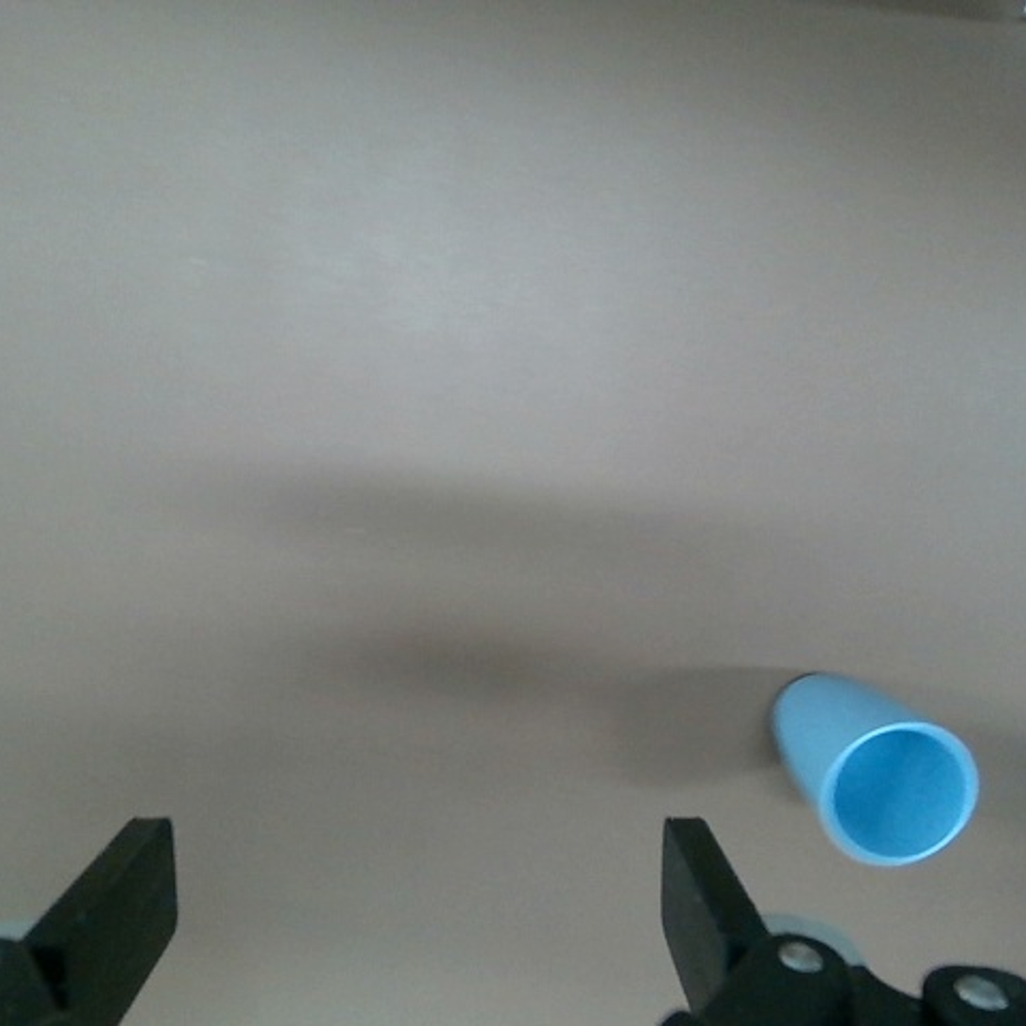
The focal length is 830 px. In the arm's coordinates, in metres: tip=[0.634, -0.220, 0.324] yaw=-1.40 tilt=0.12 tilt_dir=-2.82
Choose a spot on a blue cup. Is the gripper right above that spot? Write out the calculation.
Blue cup: pixel (890, 781)
Where the gripper would land: (444, 508)
Error right in the image ≈ 0.253 m
Error up in the image ≈ -0.155 m
Image right, in the arm's axes = (cos(yaw), sin(yaw)) = (cos(-1.40), sin(-1.40)) = (0.170, -0.985)
Image up, in the arm's axes = (-sin(yaw), cos(yaw)) = (0.985, 0.170)
Move = error right × image right + error up × image up = 0.253 × (0.170, -0.985) + (-0.155) × (0.985, 0.170) = (-0.110, -0.276) m
Target = tip + move = (0.634, -0.220) + (-0.110, -0.276) = (0.524, -0.496) m
Distance to move = √((-0.110)² + (-0.276)²) = 0.297 m
Lined up (within 0.02 m)? 0.297 ≥ 0.02, so no
